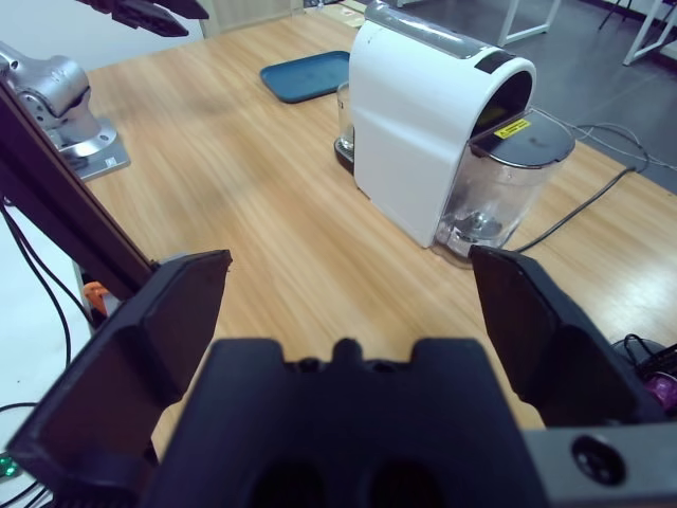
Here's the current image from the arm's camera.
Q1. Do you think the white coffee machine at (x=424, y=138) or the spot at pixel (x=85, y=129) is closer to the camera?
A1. The white coffee machine at (x=424, y=138) is nearer the lens.

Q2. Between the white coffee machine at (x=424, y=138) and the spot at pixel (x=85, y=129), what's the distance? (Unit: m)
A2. Just about 0.583m.

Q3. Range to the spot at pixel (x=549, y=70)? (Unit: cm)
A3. I'd say 239.1cm.

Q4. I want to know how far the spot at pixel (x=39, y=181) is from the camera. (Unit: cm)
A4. That's 21.8cm.

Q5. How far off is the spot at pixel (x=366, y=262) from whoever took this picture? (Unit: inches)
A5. About 16.8in.

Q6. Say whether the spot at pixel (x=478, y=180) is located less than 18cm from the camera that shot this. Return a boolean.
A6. False

